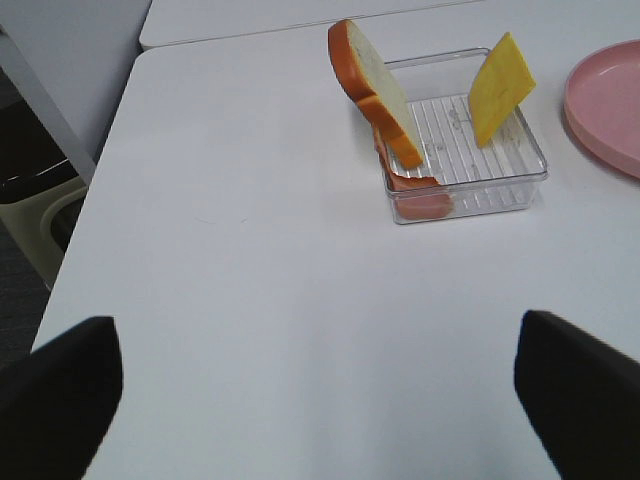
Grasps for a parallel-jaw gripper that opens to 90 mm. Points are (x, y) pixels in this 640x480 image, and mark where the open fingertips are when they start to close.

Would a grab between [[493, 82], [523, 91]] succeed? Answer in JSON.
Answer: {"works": false, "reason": "too_narrow"}

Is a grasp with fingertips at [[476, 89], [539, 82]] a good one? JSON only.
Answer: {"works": true}

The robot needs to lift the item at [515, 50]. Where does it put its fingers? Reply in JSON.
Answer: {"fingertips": [[471, 78], [547, 96]]}

